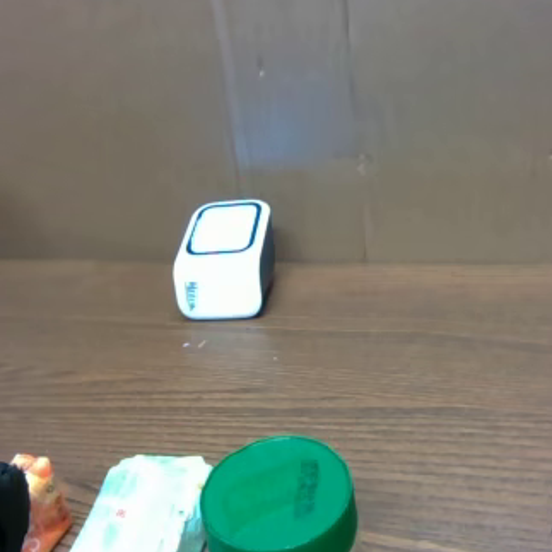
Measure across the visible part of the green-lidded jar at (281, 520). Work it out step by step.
Physical size ≈ 6.2 cm
Edge pixels: (205, 527), (356, 514)
Size in pixels = √((356 - 205)² + (527 - 514)²) = 152 px
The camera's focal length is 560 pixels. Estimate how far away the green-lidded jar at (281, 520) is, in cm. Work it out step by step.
Depth = focal length · physical size / size in pixels = 560 · 6.2 / 152 = 22.8 cm
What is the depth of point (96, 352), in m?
0.538
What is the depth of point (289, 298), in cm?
59.2
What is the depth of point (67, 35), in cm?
65.9
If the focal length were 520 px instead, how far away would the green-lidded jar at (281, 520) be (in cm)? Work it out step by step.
Depth = focal length · physical size / size in pixels = 520 · 6.2 / 152 = 21.2 cm
